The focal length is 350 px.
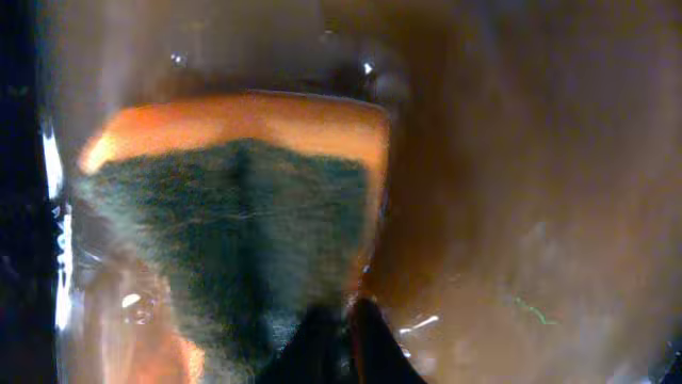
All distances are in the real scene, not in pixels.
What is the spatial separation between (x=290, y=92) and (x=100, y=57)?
0.044m

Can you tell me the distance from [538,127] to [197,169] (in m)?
0.079

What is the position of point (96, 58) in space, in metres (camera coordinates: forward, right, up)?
(0.079, -0.057, 0.031)

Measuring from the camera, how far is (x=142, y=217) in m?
0.082

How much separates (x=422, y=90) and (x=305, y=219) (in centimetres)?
4.0

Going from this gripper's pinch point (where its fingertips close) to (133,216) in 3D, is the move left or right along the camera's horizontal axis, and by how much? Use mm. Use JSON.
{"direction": "left", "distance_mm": 49}

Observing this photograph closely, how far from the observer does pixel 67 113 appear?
0.270 ft

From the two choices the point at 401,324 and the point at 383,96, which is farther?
the point at 401,324

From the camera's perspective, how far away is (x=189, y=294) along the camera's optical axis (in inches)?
3.51

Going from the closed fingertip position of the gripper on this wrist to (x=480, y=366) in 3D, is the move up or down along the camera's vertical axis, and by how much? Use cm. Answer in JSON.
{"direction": "down", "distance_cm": 1.9}

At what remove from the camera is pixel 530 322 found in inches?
3.86

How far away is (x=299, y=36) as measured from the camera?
0.076 m

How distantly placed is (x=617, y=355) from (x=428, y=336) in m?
0.056

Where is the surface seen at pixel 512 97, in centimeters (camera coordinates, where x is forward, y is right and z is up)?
(7.8, 3.8, 2.2)

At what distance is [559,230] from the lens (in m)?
0.088

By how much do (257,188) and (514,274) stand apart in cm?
7.1

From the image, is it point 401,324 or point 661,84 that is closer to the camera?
point 661,84

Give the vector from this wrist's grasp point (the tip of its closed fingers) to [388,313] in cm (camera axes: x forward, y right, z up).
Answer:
(0.4, 1.4, -0.1)

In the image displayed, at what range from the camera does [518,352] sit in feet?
0.335

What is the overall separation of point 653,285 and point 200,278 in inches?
4.71

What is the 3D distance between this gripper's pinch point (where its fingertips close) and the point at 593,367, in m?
0.078

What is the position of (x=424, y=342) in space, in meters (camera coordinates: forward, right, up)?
(0.102, 0.024, -0.045)

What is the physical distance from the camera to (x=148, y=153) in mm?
77

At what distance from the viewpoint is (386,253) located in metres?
0.093
